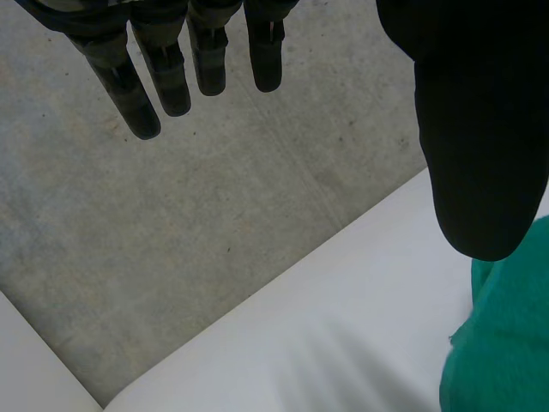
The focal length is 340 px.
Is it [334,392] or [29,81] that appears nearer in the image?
[334,392]

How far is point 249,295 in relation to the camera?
0.67 m

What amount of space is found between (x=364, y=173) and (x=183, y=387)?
506mm

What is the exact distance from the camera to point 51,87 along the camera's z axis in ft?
1.92

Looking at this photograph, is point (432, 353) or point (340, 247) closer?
point (432, 353)

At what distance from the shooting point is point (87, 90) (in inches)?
23.38

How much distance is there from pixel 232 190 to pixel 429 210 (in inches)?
13.73

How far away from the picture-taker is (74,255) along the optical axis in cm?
60.7

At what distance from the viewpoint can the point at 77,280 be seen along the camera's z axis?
61.1 centimetres

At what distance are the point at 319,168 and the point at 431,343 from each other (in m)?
0.45

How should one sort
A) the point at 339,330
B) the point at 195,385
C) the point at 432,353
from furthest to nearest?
the point at 195,385 → the point at 339,330 → the point at 432,353

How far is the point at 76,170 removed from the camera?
0.60m

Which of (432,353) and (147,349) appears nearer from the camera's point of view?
(432,353)

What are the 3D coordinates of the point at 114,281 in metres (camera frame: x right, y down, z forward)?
(-0.298, 0.134, 0.622)

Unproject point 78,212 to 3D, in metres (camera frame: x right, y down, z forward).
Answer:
(-0.355, 0.006, 0.604)

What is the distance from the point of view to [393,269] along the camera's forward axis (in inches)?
16.67

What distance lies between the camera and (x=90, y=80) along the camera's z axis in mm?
594

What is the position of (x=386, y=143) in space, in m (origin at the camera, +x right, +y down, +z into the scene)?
(0.231, -0.135, 0.699)

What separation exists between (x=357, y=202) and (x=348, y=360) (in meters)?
0.42

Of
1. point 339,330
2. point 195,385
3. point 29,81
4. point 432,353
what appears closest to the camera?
point 432,353

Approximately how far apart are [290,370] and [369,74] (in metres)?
0.58

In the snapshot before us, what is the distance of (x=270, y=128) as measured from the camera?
0.66 m

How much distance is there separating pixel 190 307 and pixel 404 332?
448 mm
